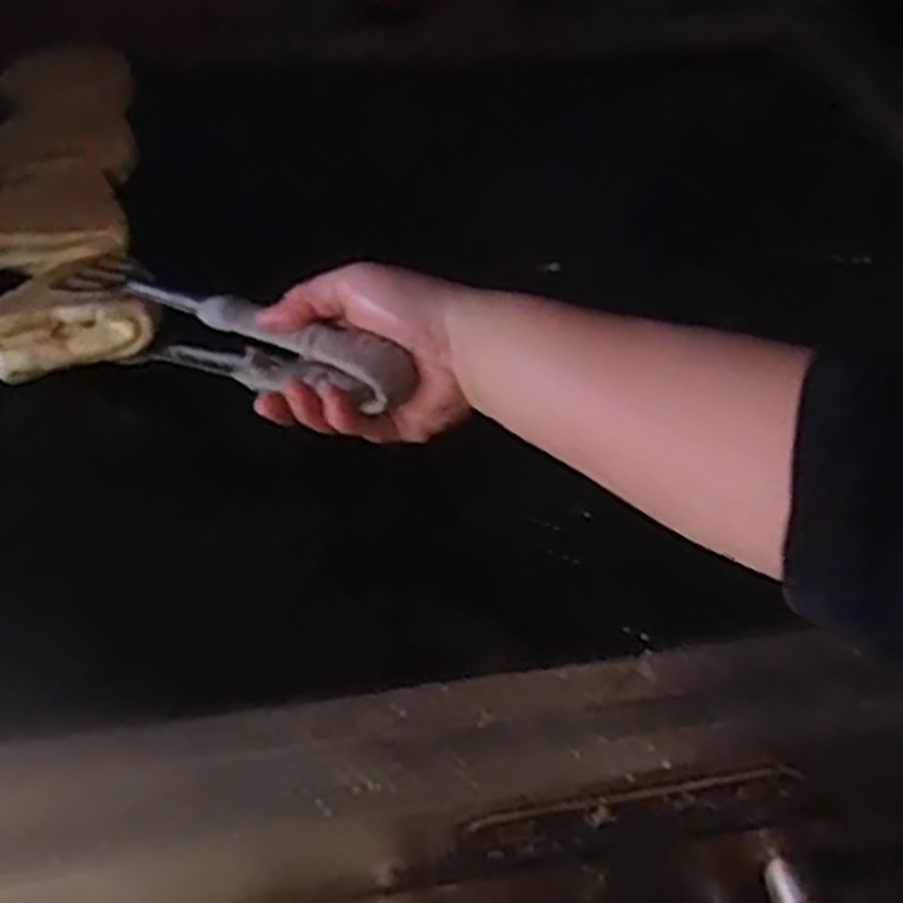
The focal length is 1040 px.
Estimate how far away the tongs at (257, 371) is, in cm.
56.2
